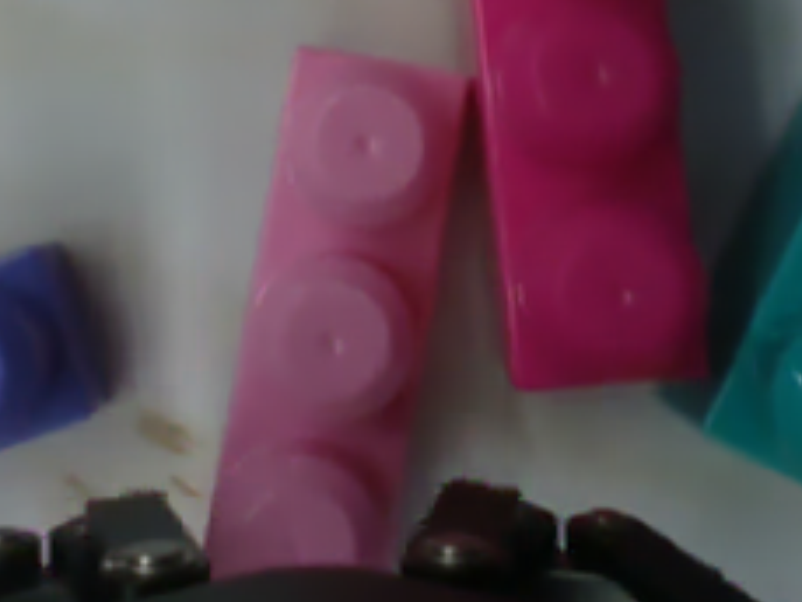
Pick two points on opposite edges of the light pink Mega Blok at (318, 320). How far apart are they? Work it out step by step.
True size ≈ 2.8 cm
Opposite edges: (248, 309), (424, 338)
Size in pixels = √((424 − 248)² + (338 − 309)²) = 178 px
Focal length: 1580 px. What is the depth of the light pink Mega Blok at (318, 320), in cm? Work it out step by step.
Distance = focal length × true size ÷ size in pixels = 1580 × 2.8 ÷ 178 = 24.9 cm
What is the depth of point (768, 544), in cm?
28.0
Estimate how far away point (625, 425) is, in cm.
28.2
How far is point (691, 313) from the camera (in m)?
0.229
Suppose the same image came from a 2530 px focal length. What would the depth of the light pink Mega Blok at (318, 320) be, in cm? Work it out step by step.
Distance = focal length × true size ÷ size in pixels = 2530 × 2.8 ÷ 178 = 39.8 cm
